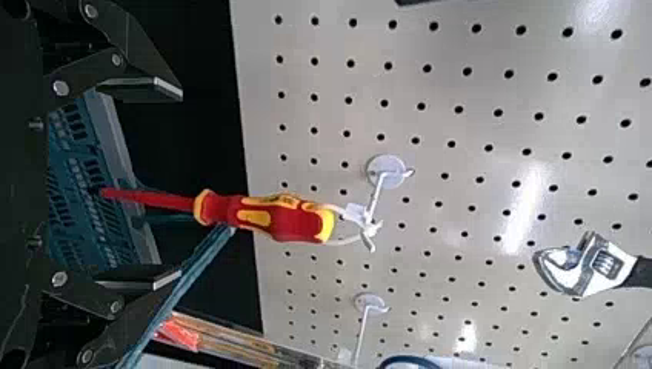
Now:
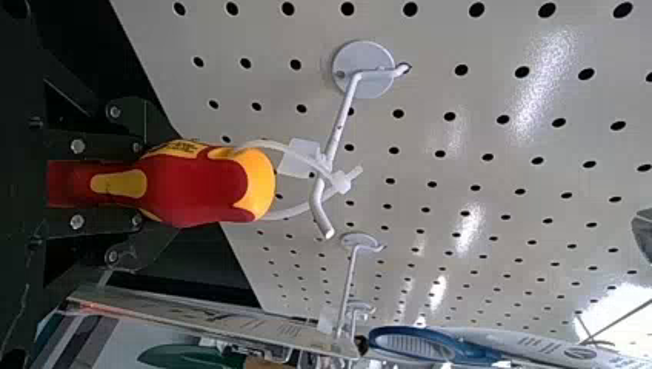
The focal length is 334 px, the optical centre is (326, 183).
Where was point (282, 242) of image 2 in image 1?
[306, 301]
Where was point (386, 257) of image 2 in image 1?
[390, 320]
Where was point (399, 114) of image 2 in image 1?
[406, 200]
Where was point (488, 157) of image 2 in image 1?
[464, 234]
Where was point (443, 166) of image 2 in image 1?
[435, 240]
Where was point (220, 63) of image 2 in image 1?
[297, 160]
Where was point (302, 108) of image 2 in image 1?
[343, 192]
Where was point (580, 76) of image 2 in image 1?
[512, 185]
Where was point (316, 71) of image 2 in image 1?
[357, 169]
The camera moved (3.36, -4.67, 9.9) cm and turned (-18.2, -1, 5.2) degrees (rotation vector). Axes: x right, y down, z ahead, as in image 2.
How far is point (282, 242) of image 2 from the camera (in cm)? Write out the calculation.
In image 1: (306, 301)
Lens distortion: small
With the camera's turn undone = (306, 301) rotated by (18.2, 1, -5.2) degrees = (318, 191)
Shift in y = 191 - 242 = -51 px
Pixels from centre = 191 - 183 = 8 px
Depth = (focal length * move down - pixels from centre * move ahead) / shift = (334 * (-4.67) - 8 * 9.9) / (-51) = (-1559.78 - 79.2) / (-51) = -1638.98 / (-51) = 32.1 cm
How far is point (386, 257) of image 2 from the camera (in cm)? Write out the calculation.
In image 1: (390, 320)
Lens distortion: small
With the camera's turn undone = (390, 320) rotated by (18.2, 1, -5.2) degrees = (398, 201)
Shift in y = 201 - 257 = -56 px
Pixels from centre = 201 - 183 = 18 px
Depth = (focal length * move down - pixels from centre * move ahead) / shift = (334 * (-4.67) - 18 * 9.9) / (-56) = (-1559.78 - 178.2) / (-56) = -1737.98 / (-56) = 31.0 cm
